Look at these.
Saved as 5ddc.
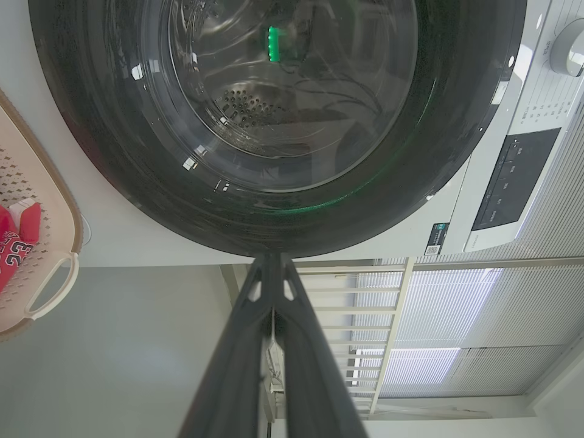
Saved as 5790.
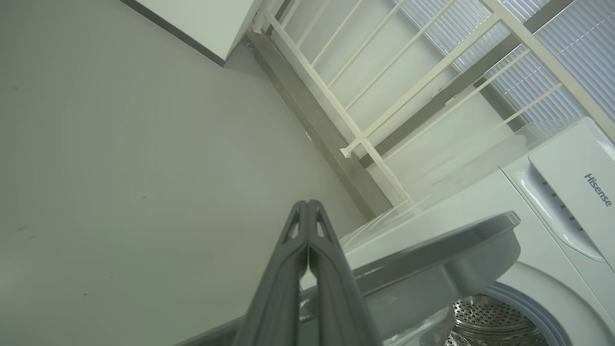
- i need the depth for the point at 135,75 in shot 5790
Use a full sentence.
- The point at 135,75 in shot 5790 has a depth from the camera of 33.3 inches.
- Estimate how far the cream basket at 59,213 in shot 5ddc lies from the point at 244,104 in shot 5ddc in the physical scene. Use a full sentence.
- The distance from the point at 244,104 in shot 5ddc to the cream basket at 59,213 in shot 5ddc is 12.0 inches.
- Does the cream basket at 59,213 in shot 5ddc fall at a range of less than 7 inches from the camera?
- No.
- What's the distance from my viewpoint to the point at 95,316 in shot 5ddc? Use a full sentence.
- The distance between the lens and the point at 95,316 in shot 5ddc is 24.9 inches.
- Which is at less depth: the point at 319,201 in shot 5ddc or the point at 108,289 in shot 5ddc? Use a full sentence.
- Checking the point at 319,201 in shot 5ddc against the point at 108,289 in shot 5ddc, the one with less depth is the point at 319,201 in shot 5ddc.
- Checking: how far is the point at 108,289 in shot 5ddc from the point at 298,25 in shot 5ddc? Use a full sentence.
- A string stretched from the point at 108,289 in shot 5ddc to the point at 298,25 in shot 5ddc would measure 27.0 inches.
